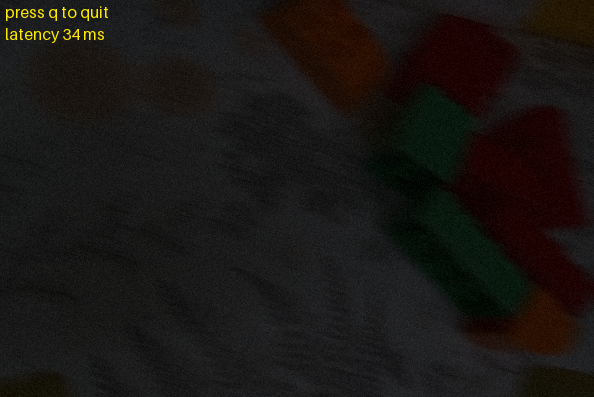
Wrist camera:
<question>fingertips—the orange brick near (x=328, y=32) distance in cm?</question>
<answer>17.1cm</answer>
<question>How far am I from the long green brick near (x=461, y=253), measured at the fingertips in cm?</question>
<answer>12.8cm</answer>
